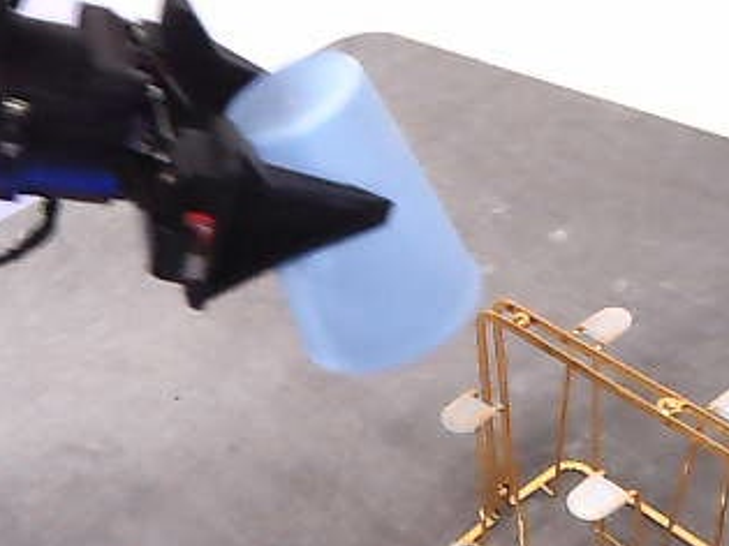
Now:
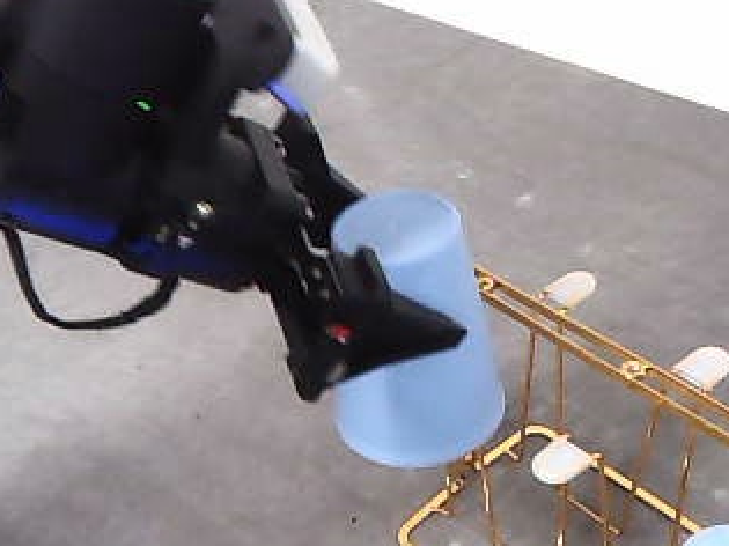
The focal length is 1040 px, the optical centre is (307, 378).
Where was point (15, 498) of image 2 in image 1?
[52, 527]
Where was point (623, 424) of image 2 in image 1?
[660, 461]
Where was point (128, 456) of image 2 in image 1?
[164, 487]
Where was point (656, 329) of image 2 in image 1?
[692, 366]
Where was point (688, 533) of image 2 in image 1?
out of view
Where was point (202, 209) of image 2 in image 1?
moved
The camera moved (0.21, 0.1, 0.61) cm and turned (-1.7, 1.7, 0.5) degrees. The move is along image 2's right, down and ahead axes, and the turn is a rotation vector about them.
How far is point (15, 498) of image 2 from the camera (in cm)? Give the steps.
Same point in image 1: (52, 527)
Lens distortion: small
Corrected for the turn = (52, 527) rotated by (1.7, -1.7, -0.5) degrees = (21, 499)
Disparity in x = 21 − 15 = 6 px, too small to triangulate
Depth by eye ≈ 67.5 cm
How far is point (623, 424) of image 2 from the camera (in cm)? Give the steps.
Same point in image 1: (660, 461)
Lens distortion: small
Corrected for the turn = (660, 461) rotated by (1.7, -1.7, -0.5) degrees = (626, 426)
Disparity in x = 626 − 623 = 3 px, too small to triangulate
Depth by eye ≈ 65.8 cm
